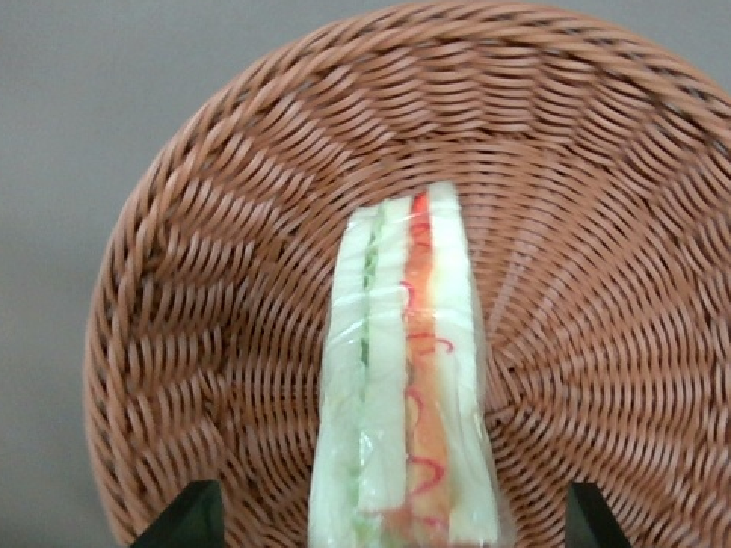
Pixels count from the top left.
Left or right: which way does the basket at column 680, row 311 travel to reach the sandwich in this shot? left
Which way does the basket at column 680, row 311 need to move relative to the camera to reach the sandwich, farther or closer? closer
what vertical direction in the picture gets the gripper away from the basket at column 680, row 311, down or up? down
